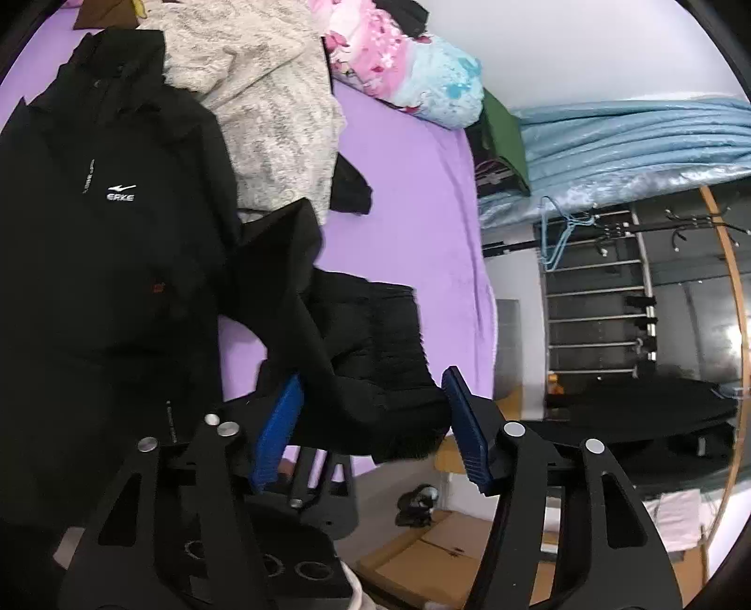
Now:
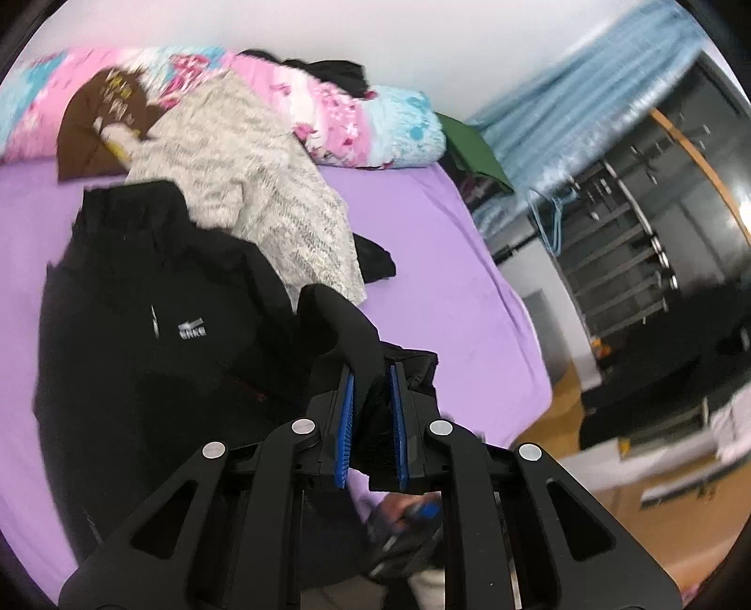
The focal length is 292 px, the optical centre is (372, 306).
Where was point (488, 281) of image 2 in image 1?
[468, 266]
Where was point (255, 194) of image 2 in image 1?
[244, 69]
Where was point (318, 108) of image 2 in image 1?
[361, 26]
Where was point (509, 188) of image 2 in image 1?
[527, 188]
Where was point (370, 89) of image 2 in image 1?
[425, 34]
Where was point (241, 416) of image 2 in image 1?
[129, 305]
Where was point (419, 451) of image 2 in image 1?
on the gripper
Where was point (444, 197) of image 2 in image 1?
[456, 165]
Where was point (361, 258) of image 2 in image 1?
[336, 181]
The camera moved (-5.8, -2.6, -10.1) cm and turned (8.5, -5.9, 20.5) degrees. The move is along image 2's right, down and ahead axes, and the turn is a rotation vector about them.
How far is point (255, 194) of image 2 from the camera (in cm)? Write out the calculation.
In image 1: (244, 69)
Lens distortion: too large to triangulate
Depth ≈ 46.6 cm
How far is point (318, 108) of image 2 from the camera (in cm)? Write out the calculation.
In image 1: (361, 26)
Lens distortion: too large to triangulate
Depth ≈ 73.5 cm
